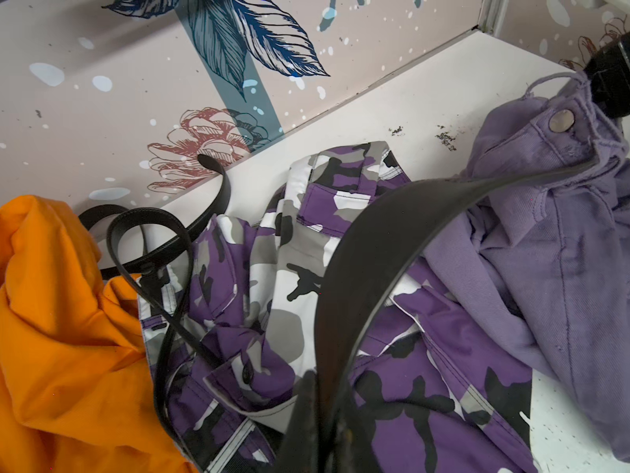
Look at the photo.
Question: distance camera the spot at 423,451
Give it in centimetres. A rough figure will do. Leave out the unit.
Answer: 27

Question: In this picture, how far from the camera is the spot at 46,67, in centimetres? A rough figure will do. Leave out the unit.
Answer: 39

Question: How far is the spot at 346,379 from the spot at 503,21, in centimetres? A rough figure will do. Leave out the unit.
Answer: 88

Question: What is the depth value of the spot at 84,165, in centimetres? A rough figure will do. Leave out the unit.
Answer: 49

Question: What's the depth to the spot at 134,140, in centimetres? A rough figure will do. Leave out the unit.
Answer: 50

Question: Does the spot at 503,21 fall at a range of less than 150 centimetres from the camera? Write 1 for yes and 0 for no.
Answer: 1

